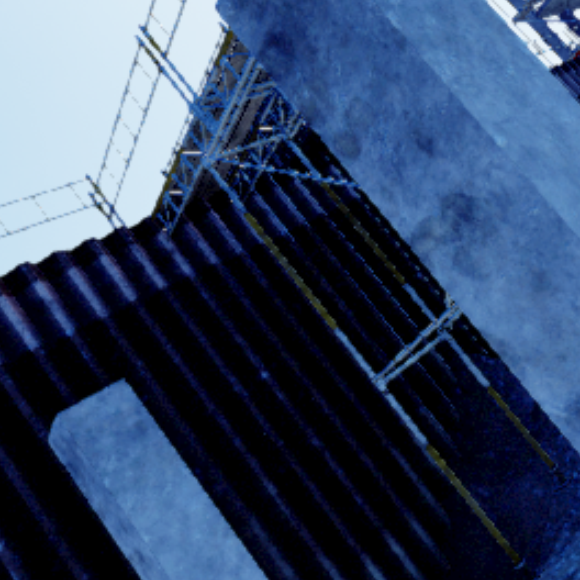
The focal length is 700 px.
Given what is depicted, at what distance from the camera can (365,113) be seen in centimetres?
252

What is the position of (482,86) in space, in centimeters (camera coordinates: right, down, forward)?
(66, -70, 228)

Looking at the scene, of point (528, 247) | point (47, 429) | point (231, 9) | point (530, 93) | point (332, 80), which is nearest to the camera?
point (528, 247)

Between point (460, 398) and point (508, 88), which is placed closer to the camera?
point (508, 88)

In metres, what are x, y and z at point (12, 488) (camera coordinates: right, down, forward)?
(-3.20, 2.33, 9.61)

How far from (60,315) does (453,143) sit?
9.36m

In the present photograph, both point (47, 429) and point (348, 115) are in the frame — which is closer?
point (348, 115)

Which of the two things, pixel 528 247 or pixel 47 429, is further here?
pixel 47 429

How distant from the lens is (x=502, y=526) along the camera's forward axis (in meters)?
10.6

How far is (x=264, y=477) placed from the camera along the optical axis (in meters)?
10.7

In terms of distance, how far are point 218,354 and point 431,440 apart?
153 inches

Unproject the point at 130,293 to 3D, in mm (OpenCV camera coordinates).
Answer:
(-2273, -12, 11391)

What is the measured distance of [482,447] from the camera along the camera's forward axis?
11809 mm

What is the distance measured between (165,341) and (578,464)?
6.32 meters

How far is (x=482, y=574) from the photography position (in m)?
10.5

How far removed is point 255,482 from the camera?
10639 millimetres

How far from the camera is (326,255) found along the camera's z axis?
1312 cm

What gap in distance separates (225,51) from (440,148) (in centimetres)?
735

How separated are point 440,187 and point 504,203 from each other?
10.2 inches

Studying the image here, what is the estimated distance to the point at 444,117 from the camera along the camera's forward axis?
226 cm

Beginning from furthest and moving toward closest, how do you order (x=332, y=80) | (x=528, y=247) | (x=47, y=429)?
1. (x=47, y=429)
2. (x=332, y=80)
3. (x=528, y=247)

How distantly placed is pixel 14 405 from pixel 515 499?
7083 mm

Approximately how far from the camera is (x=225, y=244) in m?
12.5
